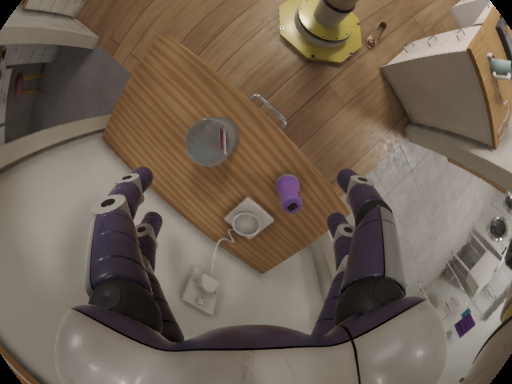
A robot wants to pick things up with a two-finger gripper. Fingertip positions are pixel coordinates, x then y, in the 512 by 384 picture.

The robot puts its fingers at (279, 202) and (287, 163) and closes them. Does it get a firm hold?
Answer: No

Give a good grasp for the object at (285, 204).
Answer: [[276, 201], [304, 193]]

